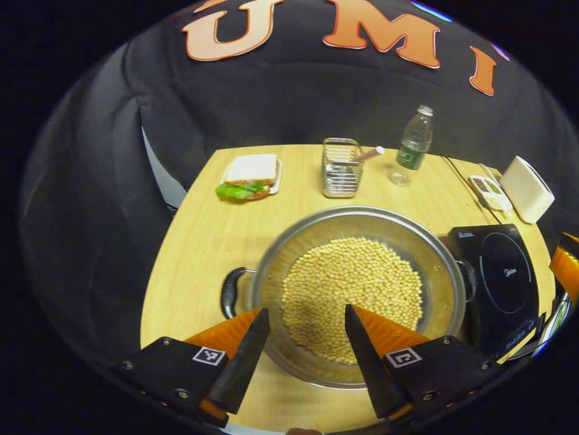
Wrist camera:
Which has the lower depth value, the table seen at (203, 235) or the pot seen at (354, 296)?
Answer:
The pot.
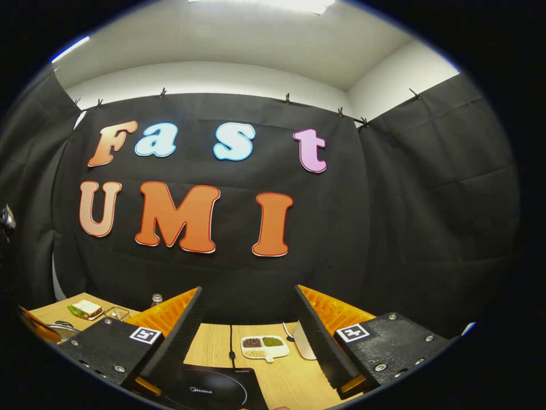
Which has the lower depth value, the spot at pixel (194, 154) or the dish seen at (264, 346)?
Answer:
The dish seen at (264, 346).
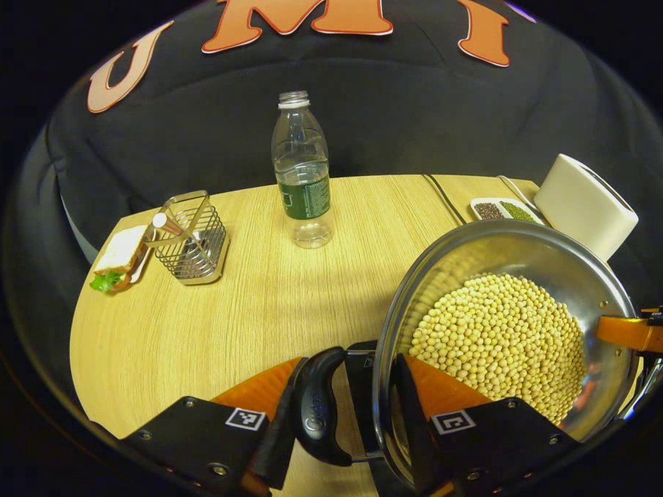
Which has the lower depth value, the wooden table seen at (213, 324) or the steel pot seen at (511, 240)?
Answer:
The steel pot.
